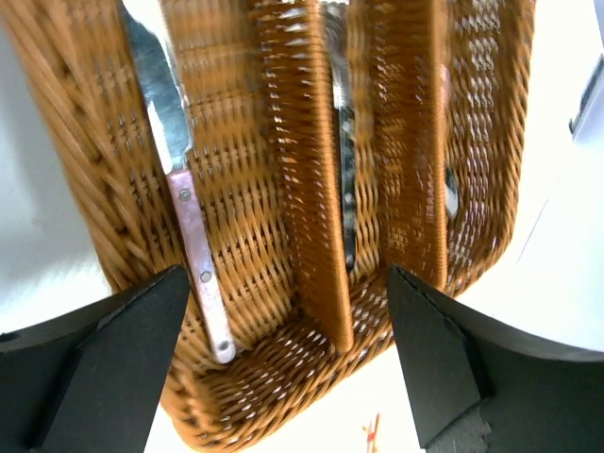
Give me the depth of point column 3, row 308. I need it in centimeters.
16.2 cm
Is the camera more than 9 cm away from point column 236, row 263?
Yes
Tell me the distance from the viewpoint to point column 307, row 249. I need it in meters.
0.220 m
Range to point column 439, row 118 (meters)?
0.217 m
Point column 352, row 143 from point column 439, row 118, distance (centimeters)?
5.4 cm
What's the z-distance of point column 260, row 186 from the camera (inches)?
8.5 in
